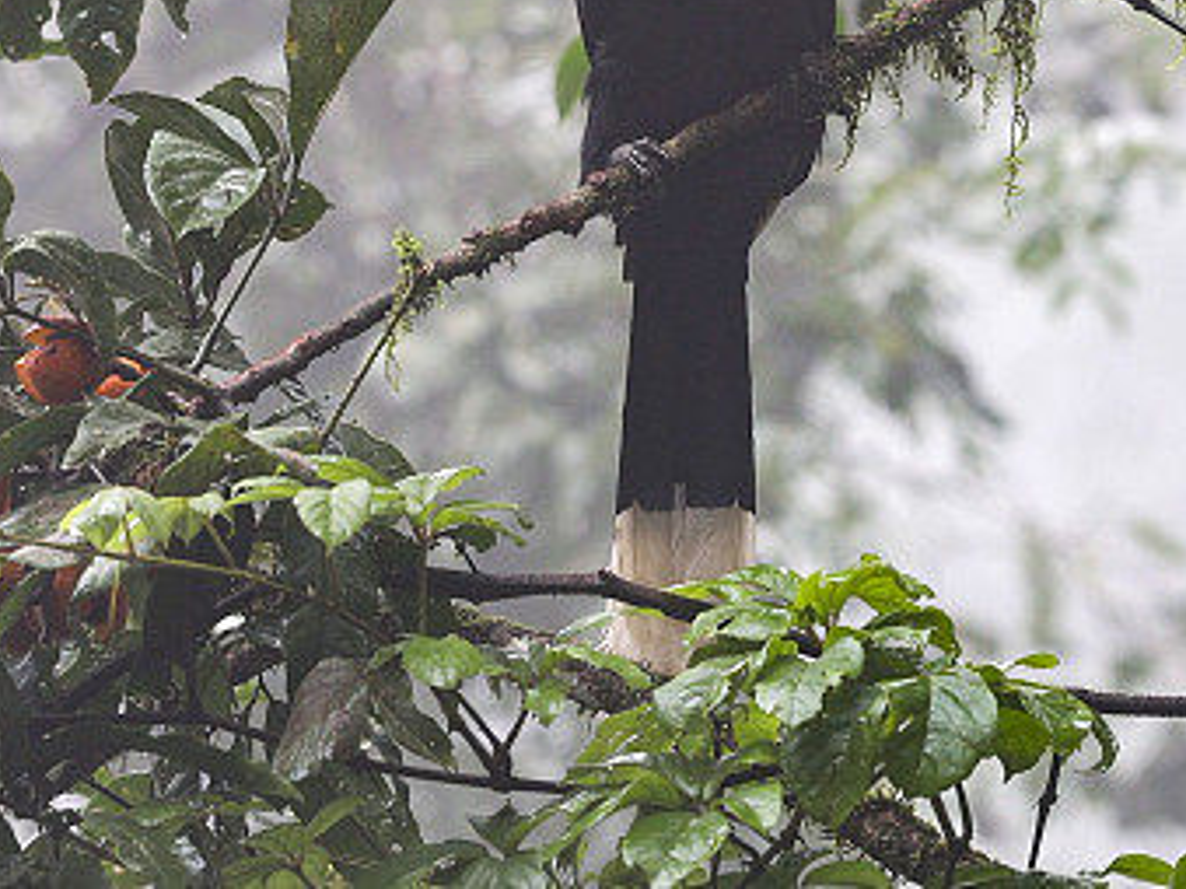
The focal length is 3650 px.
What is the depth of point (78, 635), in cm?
324.5
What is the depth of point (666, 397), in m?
3.81
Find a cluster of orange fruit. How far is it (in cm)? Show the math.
Position in the image: (47, 383)
Edge pixels: (29, 649), (61, 316)
Apparent size = √((61 − 29)² + (649 − 316)²) = 335 px
True size ≈ 29.9 cm
Distance = focal length × true size ÷ apparent size = 3650 × 29.9 ÷ 335 = 325.8 cm
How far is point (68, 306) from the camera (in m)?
3.23
